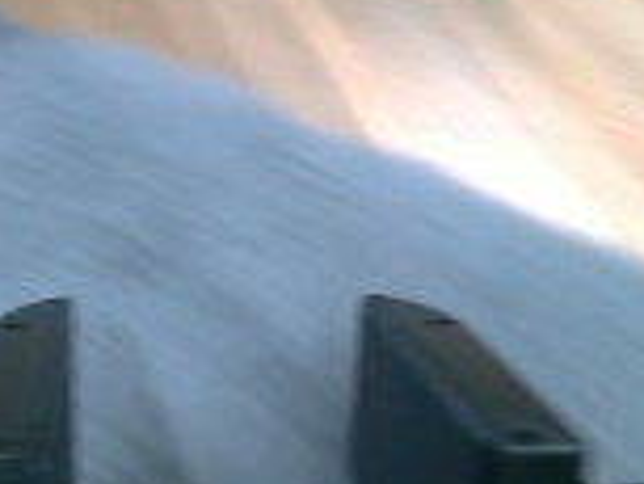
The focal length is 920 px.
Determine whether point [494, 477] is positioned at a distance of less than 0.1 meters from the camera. Yes
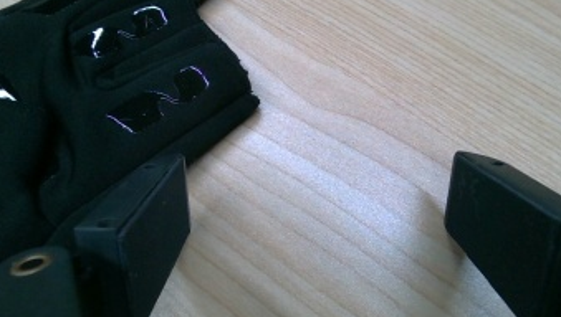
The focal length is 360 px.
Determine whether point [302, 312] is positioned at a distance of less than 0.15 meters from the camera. Yes
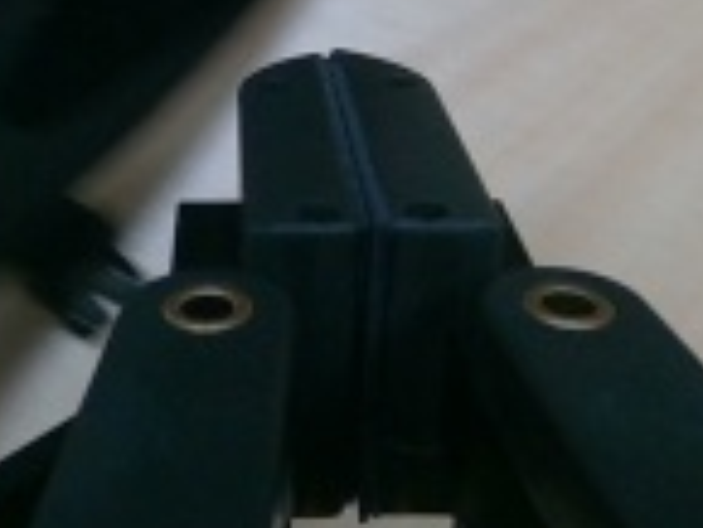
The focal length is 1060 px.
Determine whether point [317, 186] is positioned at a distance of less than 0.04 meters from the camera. No
